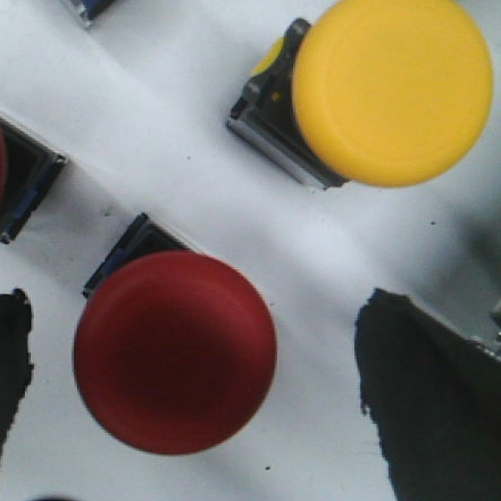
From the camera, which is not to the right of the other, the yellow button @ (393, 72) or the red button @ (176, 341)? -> The red button
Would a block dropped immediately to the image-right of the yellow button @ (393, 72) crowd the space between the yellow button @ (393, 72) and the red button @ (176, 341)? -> No
